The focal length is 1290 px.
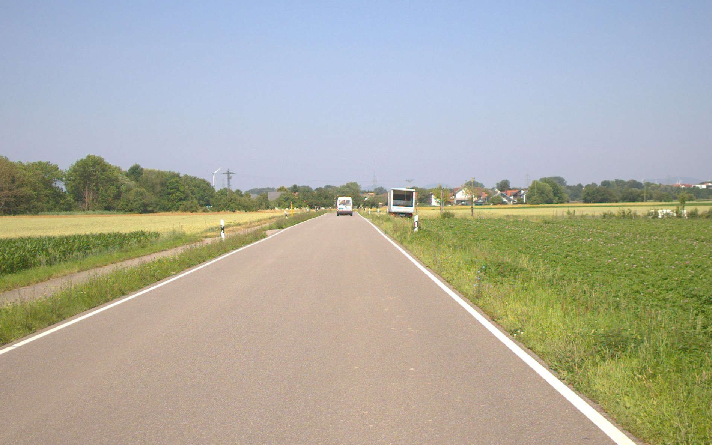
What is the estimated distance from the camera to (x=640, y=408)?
927cm

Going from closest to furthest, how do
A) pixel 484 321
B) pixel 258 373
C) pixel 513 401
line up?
pixel 513 401, pixel 258 373, pixel 484 321

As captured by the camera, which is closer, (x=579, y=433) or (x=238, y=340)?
(x=579, y=433)

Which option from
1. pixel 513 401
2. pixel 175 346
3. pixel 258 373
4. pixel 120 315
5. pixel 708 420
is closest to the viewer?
pixel 708 420

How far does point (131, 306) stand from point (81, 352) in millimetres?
6468

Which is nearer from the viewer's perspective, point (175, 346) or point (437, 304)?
point (175, 346)

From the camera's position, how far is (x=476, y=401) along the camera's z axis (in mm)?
9796

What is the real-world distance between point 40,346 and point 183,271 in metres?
15.0

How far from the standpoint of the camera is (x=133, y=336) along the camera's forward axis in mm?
15255

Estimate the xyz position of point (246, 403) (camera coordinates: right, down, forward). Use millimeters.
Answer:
(-810, 1336, 9557)

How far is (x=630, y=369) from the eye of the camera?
34.9 feet

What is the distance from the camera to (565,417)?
9089 millimetres

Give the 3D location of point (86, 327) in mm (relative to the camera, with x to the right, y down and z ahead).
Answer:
(-3528, 1373, 16870)

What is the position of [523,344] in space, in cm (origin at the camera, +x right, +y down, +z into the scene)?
(180, 130, 1383)

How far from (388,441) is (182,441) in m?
1.32

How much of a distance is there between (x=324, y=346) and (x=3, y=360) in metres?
3.34

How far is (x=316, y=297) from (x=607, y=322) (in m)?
7.26

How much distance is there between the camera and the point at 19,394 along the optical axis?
10799mm

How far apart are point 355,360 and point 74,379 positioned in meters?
2.62

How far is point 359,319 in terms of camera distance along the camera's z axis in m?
16.7

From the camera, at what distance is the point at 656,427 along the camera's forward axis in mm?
8720

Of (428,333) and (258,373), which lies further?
(428,333)

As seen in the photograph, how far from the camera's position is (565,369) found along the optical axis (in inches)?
453
